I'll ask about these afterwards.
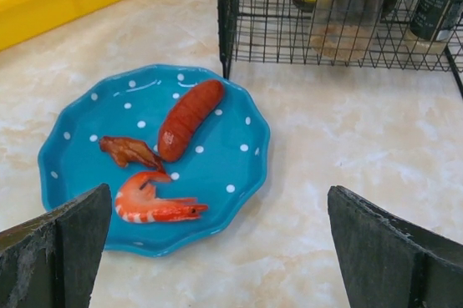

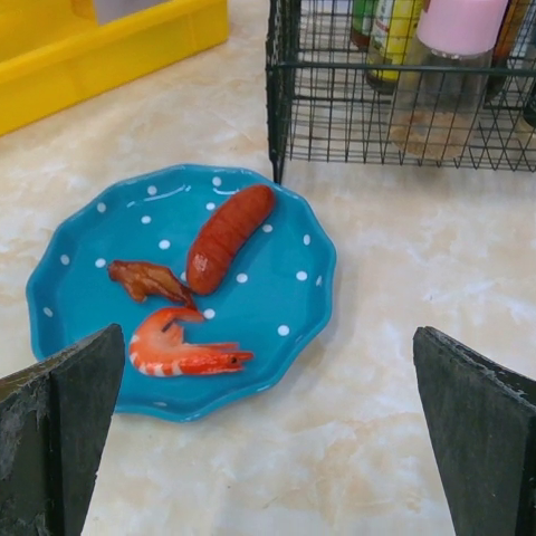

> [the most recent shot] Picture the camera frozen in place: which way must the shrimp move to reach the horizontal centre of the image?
right
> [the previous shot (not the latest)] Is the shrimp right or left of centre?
left
